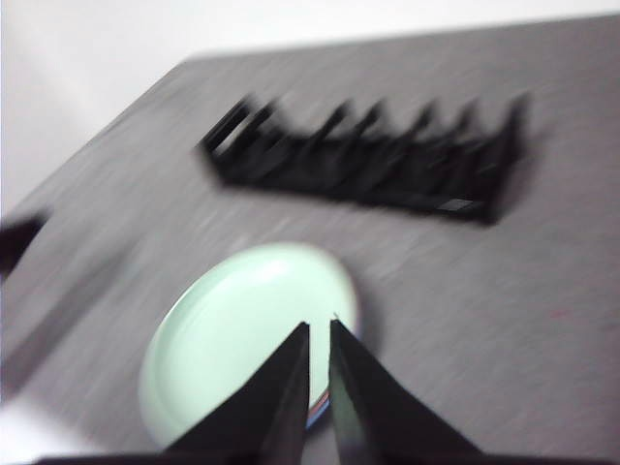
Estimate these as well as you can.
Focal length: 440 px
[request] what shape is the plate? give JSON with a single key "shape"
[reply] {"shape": "round"}
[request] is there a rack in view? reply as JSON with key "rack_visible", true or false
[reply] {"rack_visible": true}
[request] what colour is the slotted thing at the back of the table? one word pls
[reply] Black
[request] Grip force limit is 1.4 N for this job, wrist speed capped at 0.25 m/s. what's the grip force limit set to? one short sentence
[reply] The grip force limit is 1.4 N.
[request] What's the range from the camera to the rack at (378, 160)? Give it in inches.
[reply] 21.7 inches
